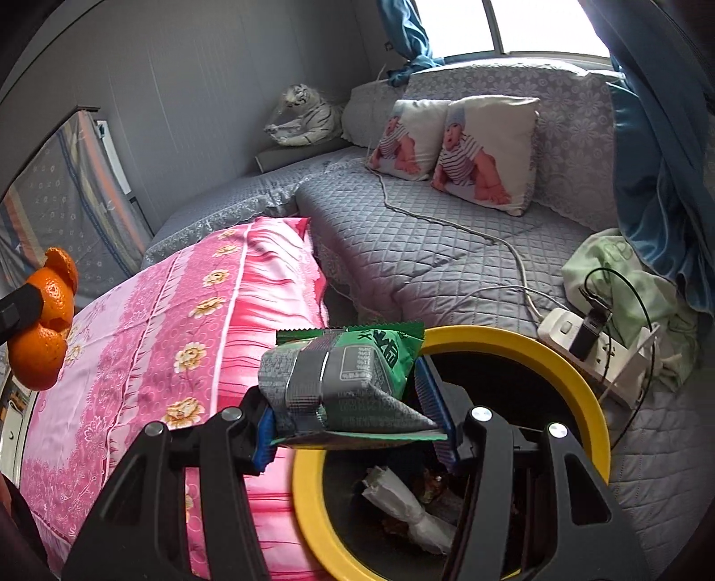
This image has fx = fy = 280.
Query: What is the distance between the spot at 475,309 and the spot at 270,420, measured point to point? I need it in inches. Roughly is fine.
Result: 16 inches.
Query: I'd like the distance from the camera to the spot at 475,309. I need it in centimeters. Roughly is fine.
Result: 41 centimeters.
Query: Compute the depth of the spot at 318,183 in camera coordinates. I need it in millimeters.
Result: 1165 millimeters.
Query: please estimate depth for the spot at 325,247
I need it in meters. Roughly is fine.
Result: 0.87 meters.
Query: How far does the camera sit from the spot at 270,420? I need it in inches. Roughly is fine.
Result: 3 inches.
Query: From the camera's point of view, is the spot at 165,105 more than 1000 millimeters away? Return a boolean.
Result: True
